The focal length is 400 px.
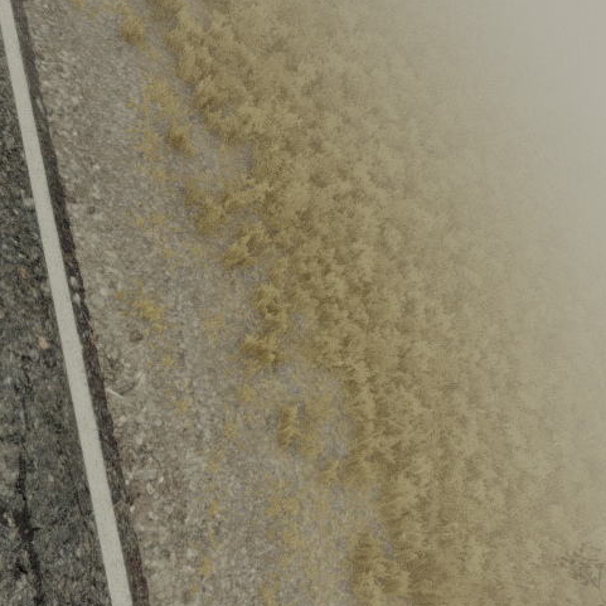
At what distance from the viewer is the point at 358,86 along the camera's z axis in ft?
34.0

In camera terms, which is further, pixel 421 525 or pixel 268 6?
pixel 268 6

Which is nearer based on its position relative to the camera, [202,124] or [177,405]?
[177,405]

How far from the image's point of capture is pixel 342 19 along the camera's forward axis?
11.9m

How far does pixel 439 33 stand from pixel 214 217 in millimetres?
16883

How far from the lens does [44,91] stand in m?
5.14

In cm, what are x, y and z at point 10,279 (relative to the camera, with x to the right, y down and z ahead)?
(-289, -23, 386)

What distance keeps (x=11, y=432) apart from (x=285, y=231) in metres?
5.00

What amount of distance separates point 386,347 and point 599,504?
7516 mm

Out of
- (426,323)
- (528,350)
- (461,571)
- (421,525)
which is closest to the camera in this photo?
(421,525)

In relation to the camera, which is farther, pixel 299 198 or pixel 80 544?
pixel 299 198

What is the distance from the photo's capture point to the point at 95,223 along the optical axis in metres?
4.85

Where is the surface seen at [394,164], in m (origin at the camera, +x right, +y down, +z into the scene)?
(2.14, -3.24, 9.75)

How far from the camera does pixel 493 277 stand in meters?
11.1

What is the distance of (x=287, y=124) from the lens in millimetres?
7880

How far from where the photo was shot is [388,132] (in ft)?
34.8

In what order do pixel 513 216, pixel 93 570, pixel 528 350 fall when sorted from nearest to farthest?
1. pixel 93 570
2. pixel 528 350
3. pixel 513 216

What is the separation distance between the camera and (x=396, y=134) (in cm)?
1074

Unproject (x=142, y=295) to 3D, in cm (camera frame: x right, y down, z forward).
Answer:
(-197, -8, 486)

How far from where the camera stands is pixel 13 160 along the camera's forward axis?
14.3 ft

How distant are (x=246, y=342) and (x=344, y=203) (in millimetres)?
4501

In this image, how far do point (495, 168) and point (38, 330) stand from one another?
50.4 ft
